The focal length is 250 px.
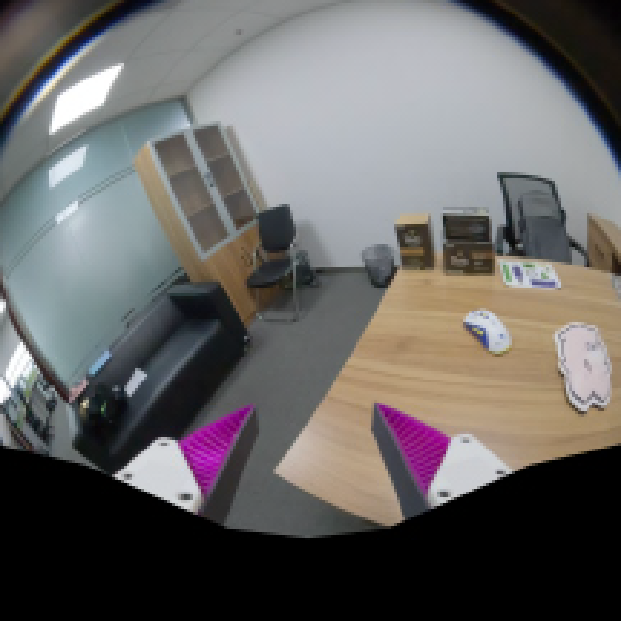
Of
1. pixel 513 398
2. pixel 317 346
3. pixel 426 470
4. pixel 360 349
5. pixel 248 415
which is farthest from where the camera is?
pixel 317 346

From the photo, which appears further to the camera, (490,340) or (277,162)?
(277,162)

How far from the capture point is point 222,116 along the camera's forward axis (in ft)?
6.082

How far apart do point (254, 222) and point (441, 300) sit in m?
2.079

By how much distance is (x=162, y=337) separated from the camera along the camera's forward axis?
1754 millimetres

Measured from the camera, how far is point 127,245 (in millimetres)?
1768

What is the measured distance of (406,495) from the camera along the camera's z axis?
0.075 m

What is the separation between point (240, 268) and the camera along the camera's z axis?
2155 mm

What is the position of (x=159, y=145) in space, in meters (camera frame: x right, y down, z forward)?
(-1.238, -1.361, 1.428)

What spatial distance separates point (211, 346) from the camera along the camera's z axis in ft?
5.263

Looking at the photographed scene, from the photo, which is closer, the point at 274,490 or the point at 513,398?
the point at 513,398

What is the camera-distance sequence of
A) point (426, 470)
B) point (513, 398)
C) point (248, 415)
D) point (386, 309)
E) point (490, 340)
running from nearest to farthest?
1. point (426, 470)
2. point (248, 415)
3. point (513, 398)
4. point (490, 340)
5. point (386, 309)

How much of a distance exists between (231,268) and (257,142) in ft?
4.031

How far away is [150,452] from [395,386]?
0.411 meters

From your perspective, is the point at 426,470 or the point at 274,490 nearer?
the point at 426,470

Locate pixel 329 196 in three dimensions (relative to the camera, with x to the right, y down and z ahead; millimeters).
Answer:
(160, -964, 1986)

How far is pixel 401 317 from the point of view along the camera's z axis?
0.560 meters

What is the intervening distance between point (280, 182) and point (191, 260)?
1072 millimetres

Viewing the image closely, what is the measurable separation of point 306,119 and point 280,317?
1699mm

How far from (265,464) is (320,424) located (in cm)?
90.3

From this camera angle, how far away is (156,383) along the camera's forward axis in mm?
1324

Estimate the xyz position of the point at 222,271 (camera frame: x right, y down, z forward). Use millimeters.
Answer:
(-735, -326, 2011)

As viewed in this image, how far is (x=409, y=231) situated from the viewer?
623 millimetres
